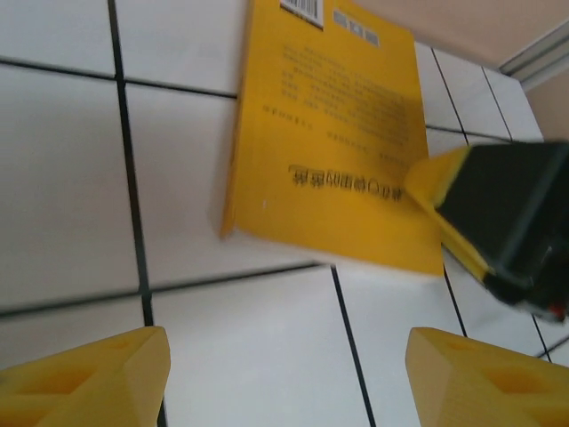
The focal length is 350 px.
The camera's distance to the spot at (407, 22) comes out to 36.5 cm.
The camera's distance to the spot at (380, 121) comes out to 24.0 cm.
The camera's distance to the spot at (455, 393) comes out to 6.9 cm.
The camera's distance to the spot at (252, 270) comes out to 16.9 cm.
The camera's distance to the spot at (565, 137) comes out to 46.1 cm.
